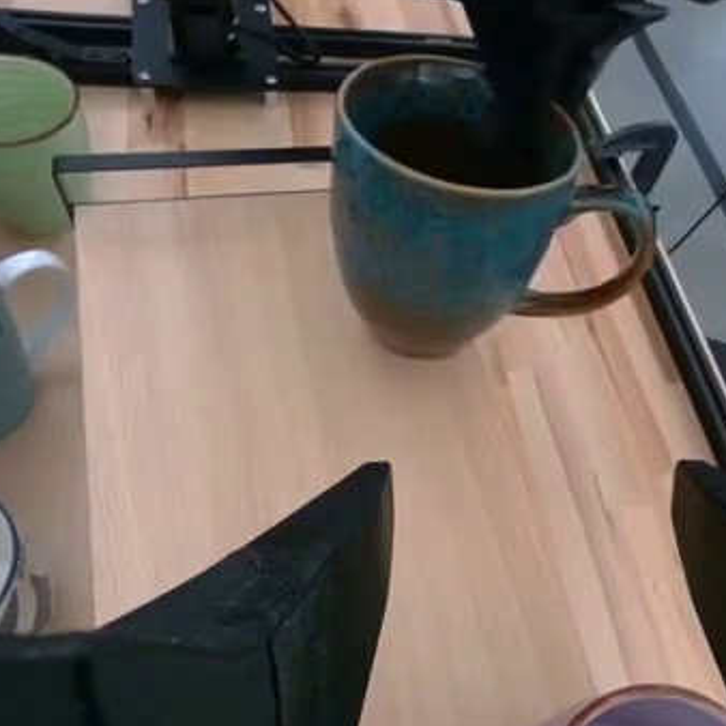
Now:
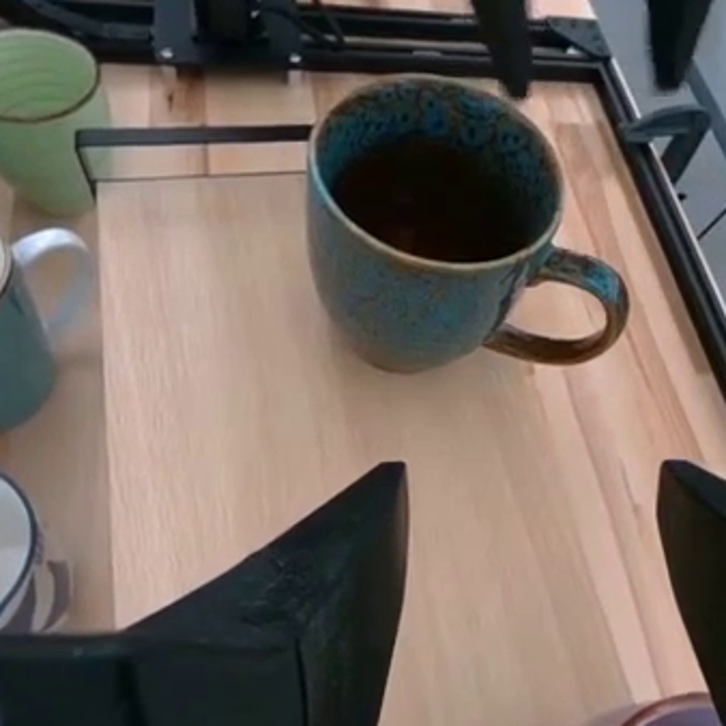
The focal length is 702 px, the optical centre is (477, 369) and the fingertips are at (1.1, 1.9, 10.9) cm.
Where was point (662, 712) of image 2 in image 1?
[615, 702]
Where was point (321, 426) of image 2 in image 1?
[294, 435]
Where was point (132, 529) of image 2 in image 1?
[111, 540]
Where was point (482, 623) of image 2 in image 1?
[451, 618]
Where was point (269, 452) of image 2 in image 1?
[245, 460]
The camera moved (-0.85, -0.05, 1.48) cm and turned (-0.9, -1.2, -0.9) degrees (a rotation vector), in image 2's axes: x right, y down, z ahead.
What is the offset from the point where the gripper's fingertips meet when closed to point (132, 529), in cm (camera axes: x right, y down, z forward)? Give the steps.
In image 1: (111, 540)
Lens distortion: small
Without the rotation = (111, 540) rotated by (0.9, 1.2, 0.9) degrees = (128, 521)
Parallax in y = 521 - 529 = -8 px, too small to triangulate
Estimated depth ≈ 28.4 cm
Right of the camera = (x - centre x) * depth / focal length = (132 - 477) * 28.4 / 702 = -14.0 cm
Down from the camera = (y - centre y) * depth / focal length = (529 - 369) * 28.4 / 702 = 6.5 cm
From the fingertips = (right, down, depth) - fingertips = (-14.0, 6.5, 28.4) - (1.1, 1.9, 10.9) = (-15.1, 4.6, 17.5) cm
Between the fingers? no
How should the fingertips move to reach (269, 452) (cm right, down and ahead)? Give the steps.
In image 1: (245, 460)
Lens distortion: small
Without the rotation = (245, 460) rotated by (0.9, 1.2, 0.9) degrees = (260, 445)
Parallax in x = 260 - 269 = -9 px, too small to triangulate
Estimated depth ≈ 31.4 cm
Right of the camera = (x - centre x) * depth / focal length = (269 - 477) * 31.4 / 702 = -9.3 cm
Down from the camera = (y - centre y) * depth / focal length = (452 - 369) * 31.4 / 702 = 3.7 cm
From the fingertips = (right, down, depth) - fingertips = (-9.3, 3.7, 31.4) - (1.1, 1.9, 10.9) = (-10.4, 1.8, 20.5) cm
Between the fingers? no
